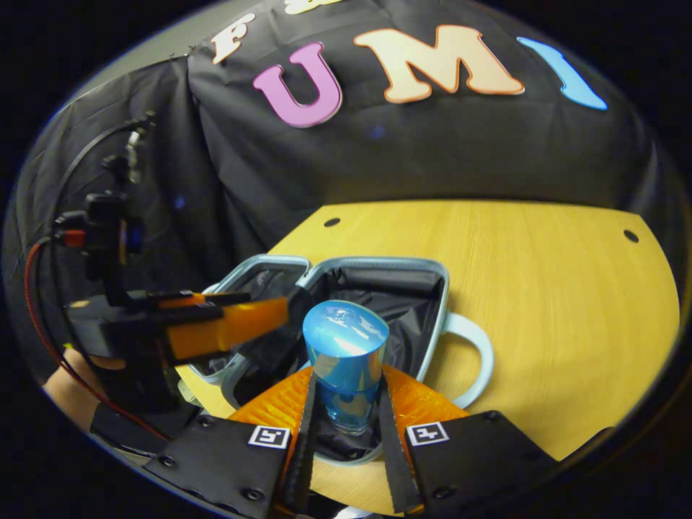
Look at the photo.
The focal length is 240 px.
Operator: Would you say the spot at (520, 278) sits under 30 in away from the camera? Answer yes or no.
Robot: Yes
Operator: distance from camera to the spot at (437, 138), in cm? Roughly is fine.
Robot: 49 cm
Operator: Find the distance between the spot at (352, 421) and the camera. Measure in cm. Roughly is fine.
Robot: 12 cm
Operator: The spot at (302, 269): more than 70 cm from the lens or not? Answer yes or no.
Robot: No
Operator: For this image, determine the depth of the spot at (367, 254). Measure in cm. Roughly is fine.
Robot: 53 cm
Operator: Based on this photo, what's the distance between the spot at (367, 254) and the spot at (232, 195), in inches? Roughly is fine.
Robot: 27 in
